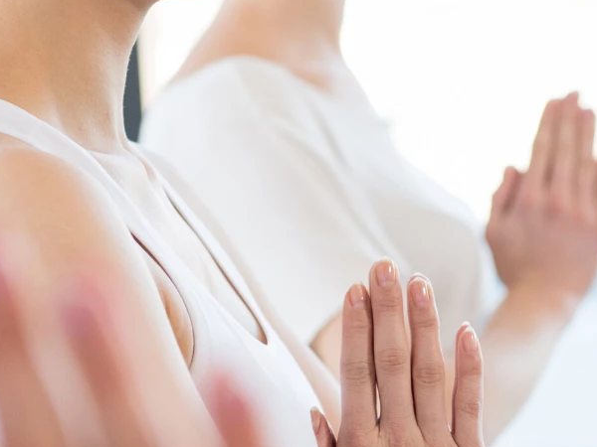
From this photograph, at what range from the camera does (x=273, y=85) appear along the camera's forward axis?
5.43 ft

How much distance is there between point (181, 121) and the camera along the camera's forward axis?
165 cm

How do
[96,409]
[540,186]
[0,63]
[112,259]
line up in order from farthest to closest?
1. [540,186]
2. [0,63]
3. [112,259]
4. [96,409]

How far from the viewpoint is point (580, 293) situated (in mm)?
1593

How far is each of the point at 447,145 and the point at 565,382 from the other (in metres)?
0.60

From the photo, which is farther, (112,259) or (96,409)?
(112,259)

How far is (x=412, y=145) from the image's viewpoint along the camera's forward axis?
342cm

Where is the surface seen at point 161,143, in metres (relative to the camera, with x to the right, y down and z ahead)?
(-0.15, -0.09, 1.67)

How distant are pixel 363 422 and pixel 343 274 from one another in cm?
61

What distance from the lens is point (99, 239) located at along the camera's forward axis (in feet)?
2.85

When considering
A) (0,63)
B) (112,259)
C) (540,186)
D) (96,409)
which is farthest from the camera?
(540,186)

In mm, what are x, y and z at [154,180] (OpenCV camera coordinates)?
(-109, -33, 1176)

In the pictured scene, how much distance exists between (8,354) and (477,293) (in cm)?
143

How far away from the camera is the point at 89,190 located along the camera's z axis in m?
0.91

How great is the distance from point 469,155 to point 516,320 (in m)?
1.87

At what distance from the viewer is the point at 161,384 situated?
737 millimetres

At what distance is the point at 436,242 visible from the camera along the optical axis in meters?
1.66

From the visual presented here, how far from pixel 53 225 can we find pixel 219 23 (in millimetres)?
922

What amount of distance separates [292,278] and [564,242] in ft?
0.94

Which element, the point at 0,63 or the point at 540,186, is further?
the point at 540,186

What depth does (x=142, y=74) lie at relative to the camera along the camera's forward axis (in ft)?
10.6

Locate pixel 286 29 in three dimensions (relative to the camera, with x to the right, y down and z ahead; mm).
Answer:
(-14, -219, 1742)
